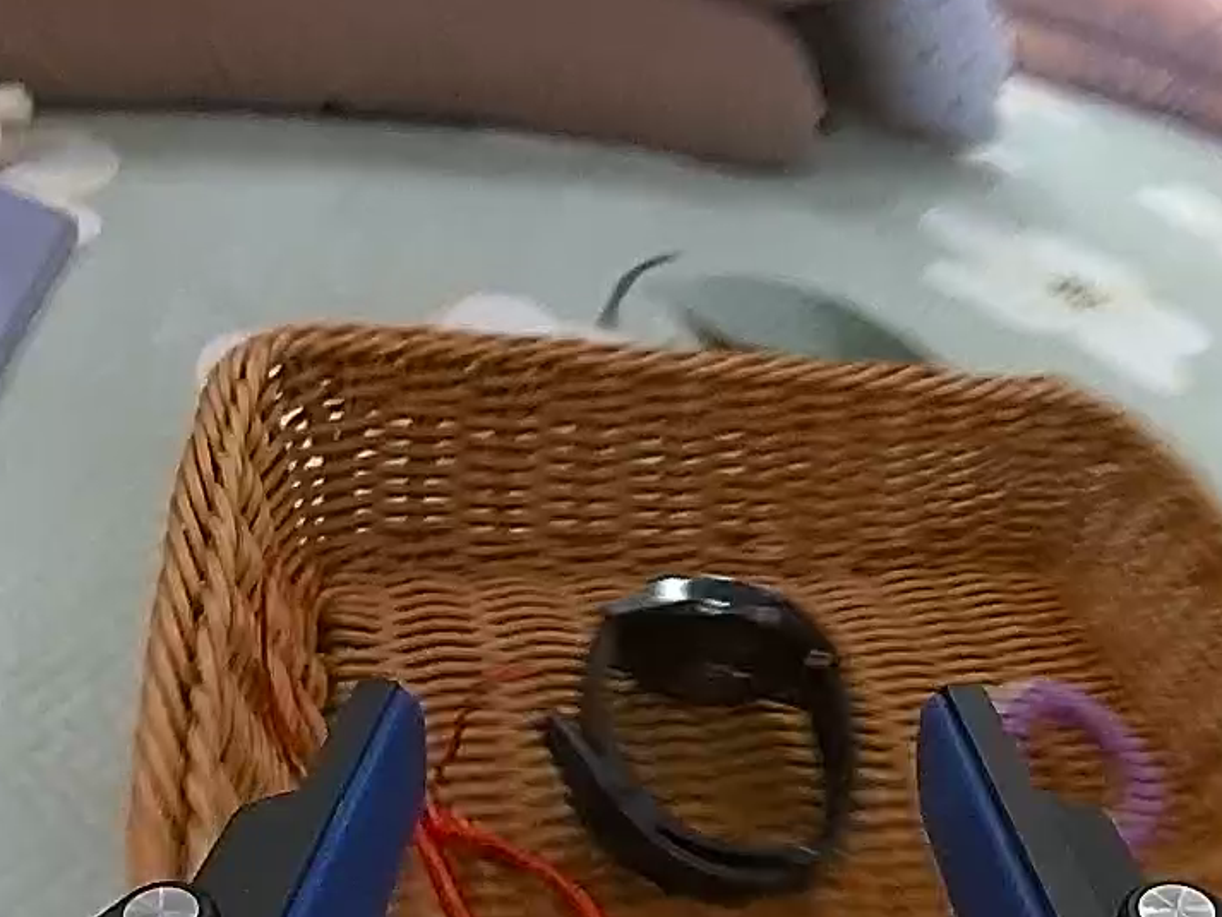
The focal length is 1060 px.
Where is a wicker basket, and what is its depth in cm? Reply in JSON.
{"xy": [429, 511], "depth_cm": 27.8}
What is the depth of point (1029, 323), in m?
0.55
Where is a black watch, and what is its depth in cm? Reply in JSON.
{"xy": [715, 643], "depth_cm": 22.0}
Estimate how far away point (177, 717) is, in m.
0.16
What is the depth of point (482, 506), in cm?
28.2
